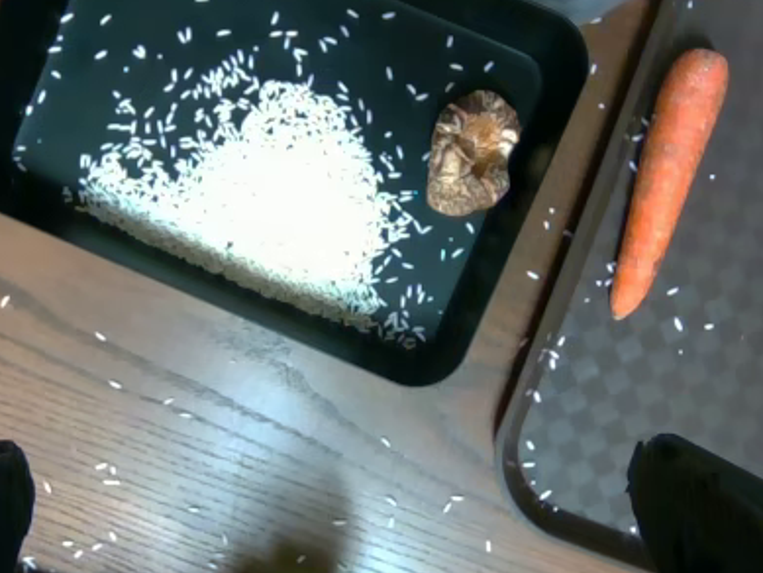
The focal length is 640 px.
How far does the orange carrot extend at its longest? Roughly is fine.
Roughly 5 in
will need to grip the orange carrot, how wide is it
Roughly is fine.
Roughly 1 in
